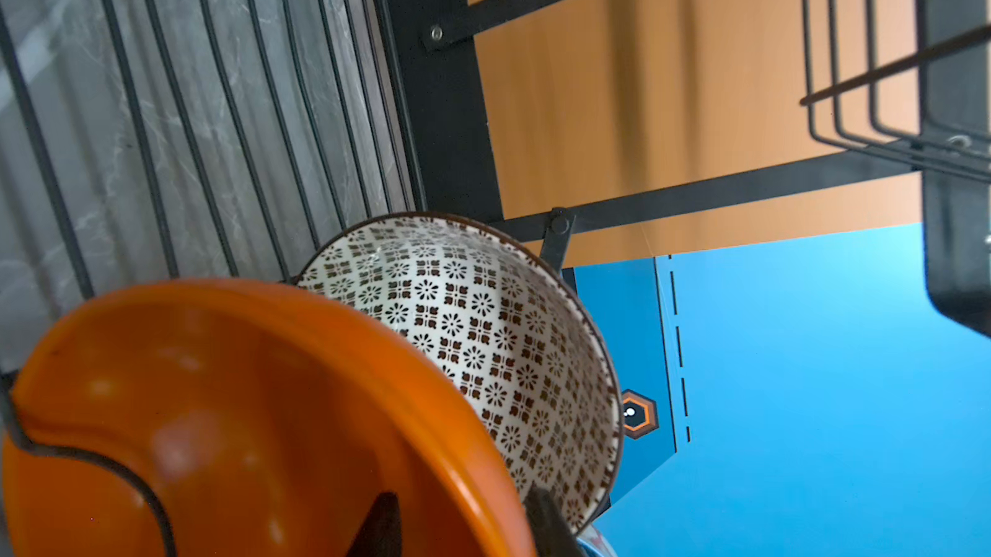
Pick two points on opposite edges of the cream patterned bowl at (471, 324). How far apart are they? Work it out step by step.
Actual size ≈ 10.0 cm
Opposite edges: (366, 222), (619, 461)
Size in the image = √((619 − 366)² + (461 − 222)²) = 348 px
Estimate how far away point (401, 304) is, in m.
0.179
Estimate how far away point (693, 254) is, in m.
0.324
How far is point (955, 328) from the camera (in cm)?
28.1
